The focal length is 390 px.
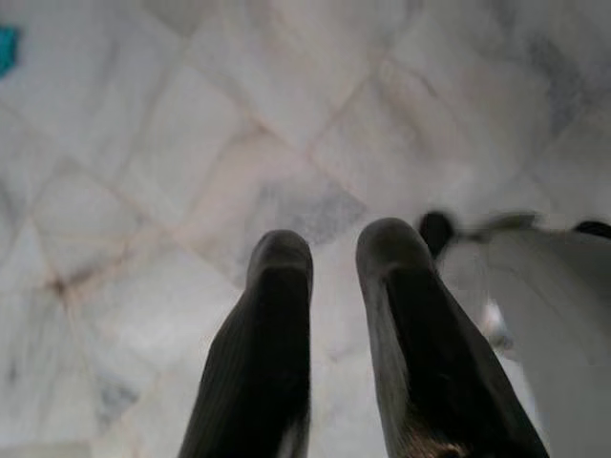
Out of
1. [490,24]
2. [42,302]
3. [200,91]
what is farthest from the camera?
[42,302]

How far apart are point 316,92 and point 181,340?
0.50 meters

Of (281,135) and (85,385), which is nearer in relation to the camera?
(281,135)

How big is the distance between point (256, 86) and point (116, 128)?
264 mm

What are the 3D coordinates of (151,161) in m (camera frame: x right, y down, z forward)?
(-0.273, -0.116, 0.682)

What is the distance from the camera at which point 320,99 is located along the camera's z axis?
626 millimetres

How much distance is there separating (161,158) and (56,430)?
0.60 meters

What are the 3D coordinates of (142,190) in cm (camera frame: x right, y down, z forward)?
(-29.2, -6.7, 69.0)

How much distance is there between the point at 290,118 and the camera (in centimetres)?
63.6

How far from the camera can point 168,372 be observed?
2.391 ft

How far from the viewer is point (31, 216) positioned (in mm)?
735

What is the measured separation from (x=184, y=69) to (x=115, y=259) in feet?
1.18

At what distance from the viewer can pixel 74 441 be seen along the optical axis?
78.9cm

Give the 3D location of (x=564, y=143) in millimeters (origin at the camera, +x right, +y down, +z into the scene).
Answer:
(387, -128, 585)

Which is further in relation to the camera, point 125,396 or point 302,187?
point 125,396

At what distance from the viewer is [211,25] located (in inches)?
25.08

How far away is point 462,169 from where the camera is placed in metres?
0.61

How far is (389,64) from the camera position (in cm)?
60.6

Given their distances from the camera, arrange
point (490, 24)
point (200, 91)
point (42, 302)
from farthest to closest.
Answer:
point (42, 302) > point (200, 91) > point (490, 24)

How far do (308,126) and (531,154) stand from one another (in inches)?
13.60

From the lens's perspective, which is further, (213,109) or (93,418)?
(93,418)

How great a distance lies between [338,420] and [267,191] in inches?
16.48

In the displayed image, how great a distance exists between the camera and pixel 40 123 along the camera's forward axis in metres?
0.73
